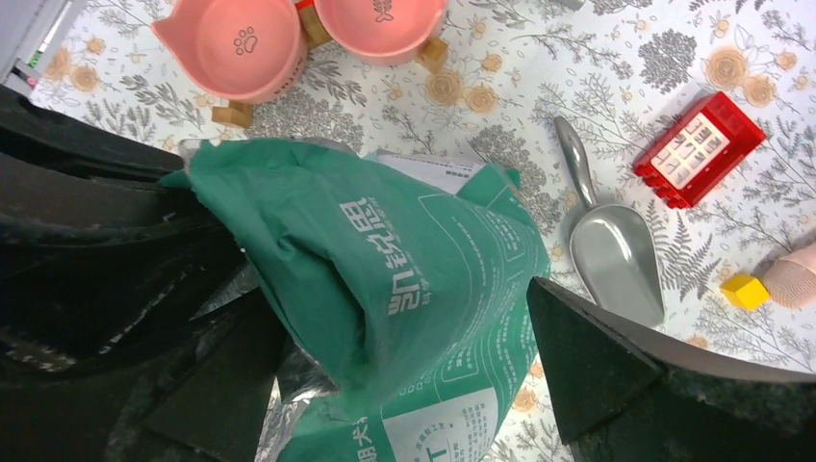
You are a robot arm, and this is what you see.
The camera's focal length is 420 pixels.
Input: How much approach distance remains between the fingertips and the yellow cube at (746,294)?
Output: 140 millimeters
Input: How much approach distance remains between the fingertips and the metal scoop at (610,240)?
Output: 199 millimeters
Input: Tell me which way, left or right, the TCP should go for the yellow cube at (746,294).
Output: right
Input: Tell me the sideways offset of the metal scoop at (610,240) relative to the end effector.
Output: right 213 millimeters
